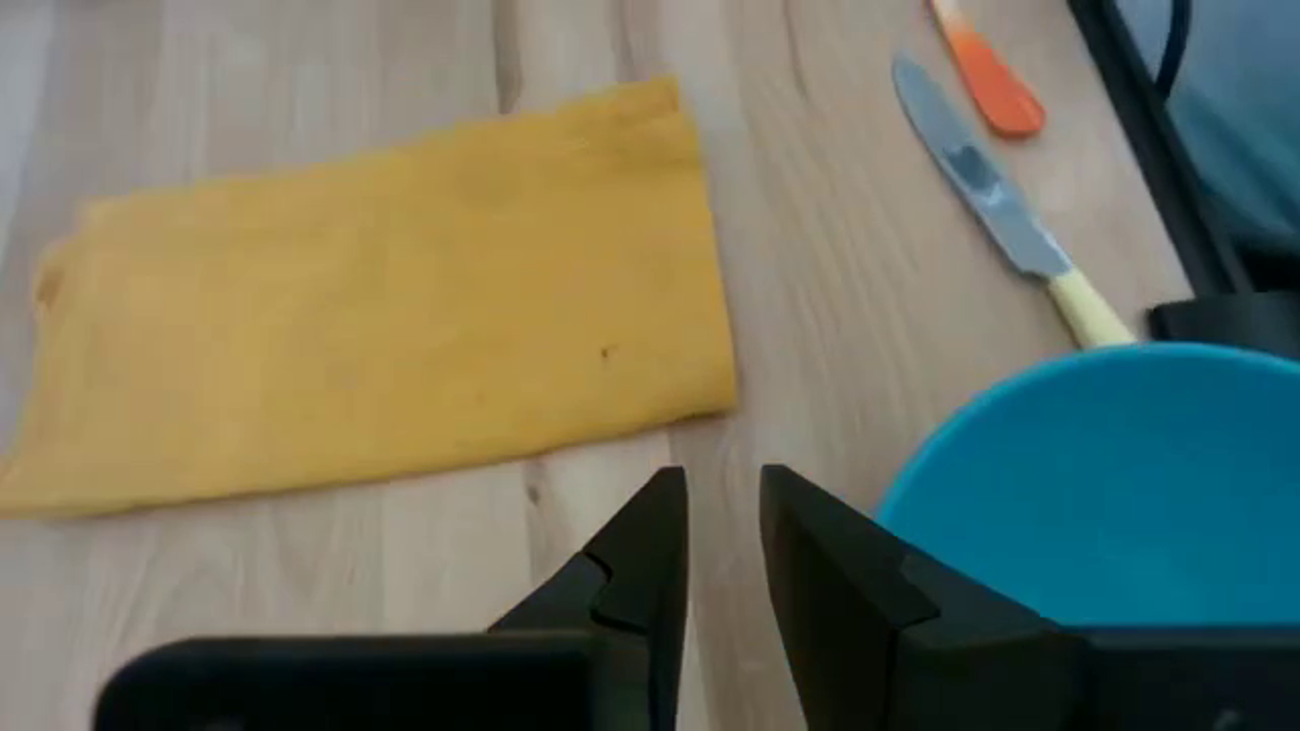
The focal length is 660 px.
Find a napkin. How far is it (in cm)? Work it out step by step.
Position in the image: (386, 348)
Endpoints: (33, 385), (715, 241)
Apparent span = sqrt((715 - 33)**2 + (385 - 241)**2) = 697 px
Real span ~ 23.4 cm
Depth = focal length * real span / apparent span = 660 * 23.4 / 697 = 22.2 cm
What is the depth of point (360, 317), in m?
0.224
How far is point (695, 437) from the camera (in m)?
0.216
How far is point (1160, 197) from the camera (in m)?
0.234
